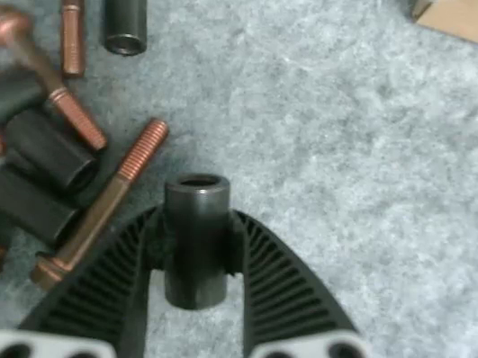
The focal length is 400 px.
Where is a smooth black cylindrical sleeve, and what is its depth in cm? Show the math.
Position in the image: (124, 24)
Opposite edges: (103, 10), (146, 10)
Span in pixels = 146 - 103 = 43 px
Actual span ≈ 1.8 cm
Distance from the camera = focal length * actual span / span in pixels = 400 * 1.8 / 43 = 16.7 cm
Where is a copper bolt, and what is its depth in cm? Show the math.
Position in the image: (50, 268)
Opposite edges: (37, 283), (168, 127)
Span in pixels = sqrt((168 - 37)^2 + (283 - 127)^2) = 204 px
Actual span ≈ 7.1 cm
Distance from the camera = focal length * actual span / span in pixels = 400 * 7.1 / 204 = 13.9 cm
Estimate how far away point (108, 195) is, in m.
0.151
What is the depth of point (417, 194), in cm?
15.9
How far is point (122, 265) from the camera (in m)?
0.098
